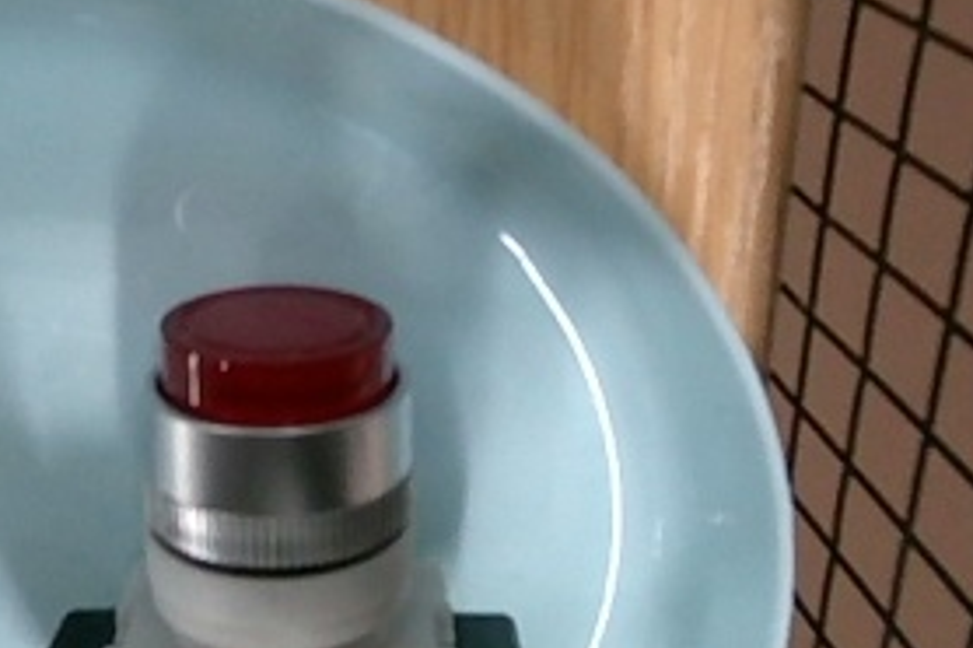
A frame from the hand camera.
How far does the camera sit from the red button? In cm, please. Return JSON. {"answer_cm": 13}
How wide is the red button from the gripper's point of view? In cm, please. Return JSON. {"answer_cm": 2}
